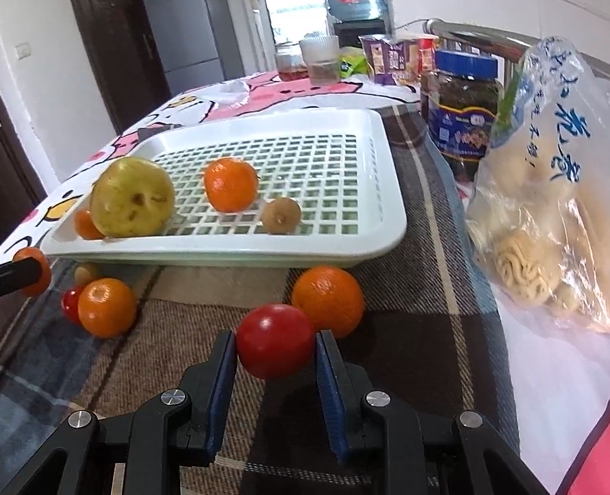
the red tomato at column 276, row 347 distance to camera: 11 cm
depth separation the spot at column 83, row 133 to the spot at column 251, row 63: 112 cm
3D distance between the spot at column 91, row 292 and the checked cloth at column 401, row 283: 20 cm
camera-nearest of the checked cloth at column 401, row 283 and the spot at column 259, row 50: the checked cloth at column 401, row 283
